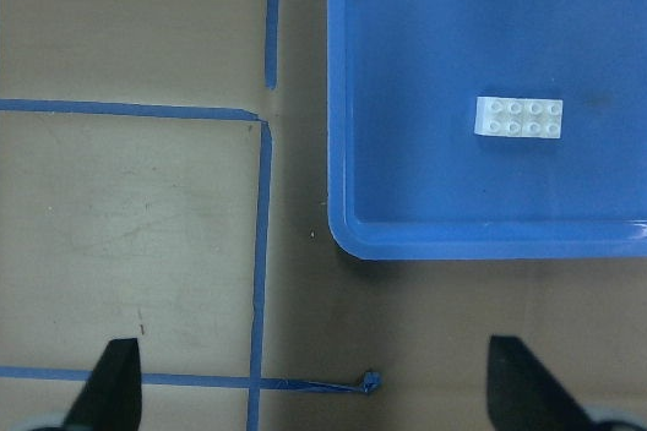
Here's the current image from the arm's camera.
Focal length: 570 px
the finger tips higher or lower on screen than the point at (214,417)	Higher.
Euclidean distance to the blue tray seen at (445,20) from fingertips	39 cm.
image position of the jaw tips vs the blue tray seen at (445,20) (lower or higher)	Lower.
